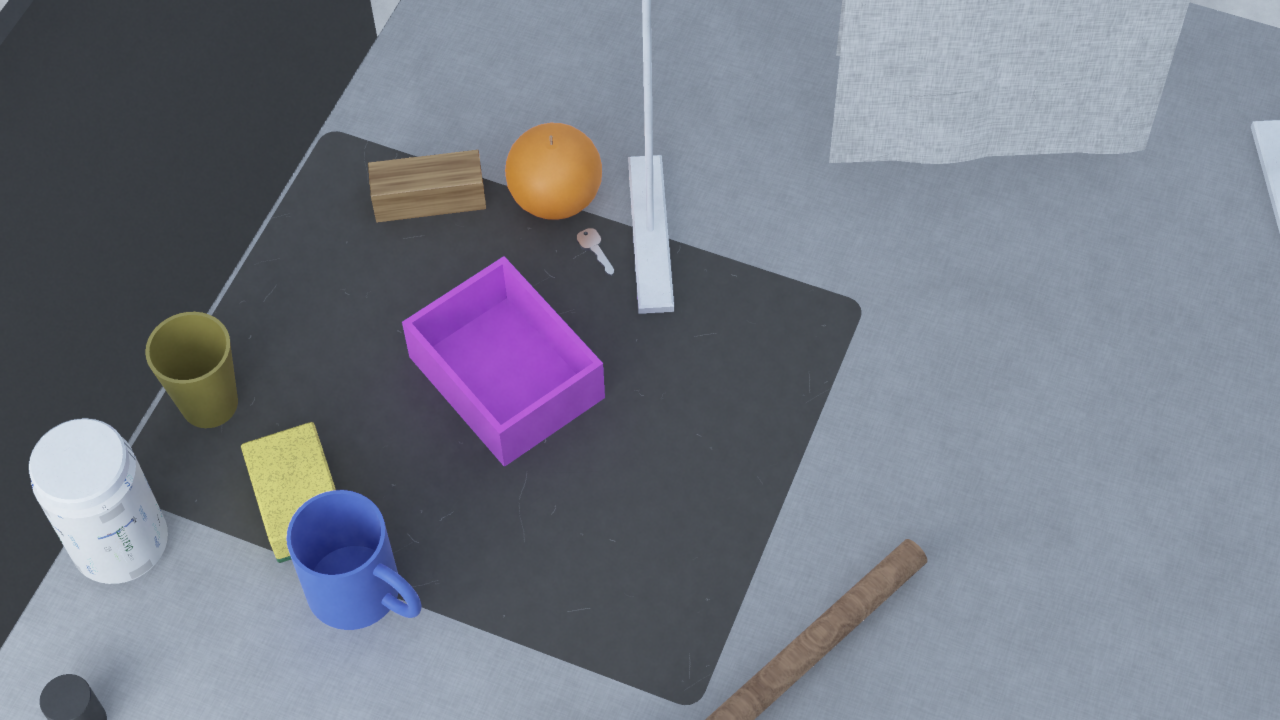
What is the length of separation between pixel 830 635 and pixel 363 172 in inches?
23.71

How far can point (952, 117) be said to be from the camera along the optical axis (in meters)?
1.626

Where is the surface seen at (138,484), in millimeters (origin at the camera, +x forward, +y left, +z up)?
(1527, 376, -93)

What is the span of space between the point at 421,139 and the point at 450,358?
0.236 meters

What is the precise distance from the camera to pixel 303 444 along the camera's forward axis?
63.64 inches

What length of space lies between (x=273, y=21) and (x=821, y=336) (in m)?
0.809

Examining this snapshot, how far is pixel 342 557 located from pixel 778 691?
0.360 meters

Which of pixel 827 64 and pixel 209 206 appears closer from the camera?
pixel 827 64

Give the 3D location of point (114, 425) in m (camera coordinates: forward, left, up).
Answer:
(2.148, 0.555, -0.069)

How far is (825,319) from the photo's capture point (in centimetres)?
171.9

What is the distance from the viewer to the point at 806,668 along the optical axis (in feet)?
5.040

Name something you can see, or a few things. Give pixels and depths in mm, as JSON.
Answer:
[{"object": "cup", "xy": [192, 358], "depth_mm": 1666}, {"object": "mug", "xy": [342, 547], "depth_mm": 1609}]

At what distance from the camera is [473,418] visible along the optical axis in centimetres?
164.4

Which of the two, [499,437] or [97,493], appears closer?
[97,493]

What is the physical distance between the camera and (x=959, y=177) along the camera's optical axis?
70.66 inches

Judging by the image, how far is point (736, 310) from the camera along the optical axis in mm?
1725

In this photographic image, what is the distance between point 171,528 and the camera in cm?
162.5

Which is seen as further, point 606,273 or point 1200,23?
point 1200,23
